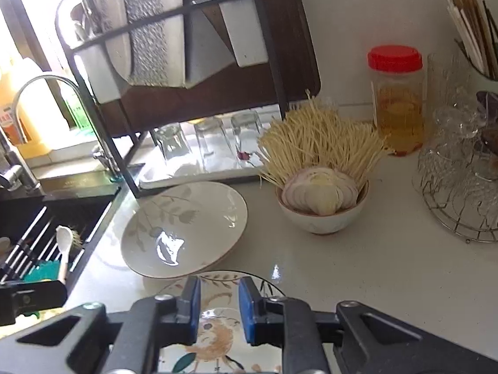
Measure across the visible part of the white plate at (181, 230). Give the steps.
Physical size ≈ 18.3 cm
Edge pixels: (121, 250), (247, 208)
Size in pixels = √((247 - 121)² + (250 - 208)²) = 133 px
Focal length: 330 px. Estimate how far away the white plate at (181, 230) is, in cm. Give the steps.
Depth = focal length · physical size / size in pixels = 330 · 18.3 / 133 = 45.4 cm
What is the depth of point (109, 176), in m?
0.679
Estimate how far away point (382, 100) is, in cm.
45.0
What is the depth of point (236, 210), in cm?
44.0
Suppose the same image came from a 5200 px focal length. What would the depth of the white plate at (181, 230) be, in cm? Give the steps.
Depth = focal length · physical size / size in pixels = 5200 · 18.3 / 133 = 715.5 cm
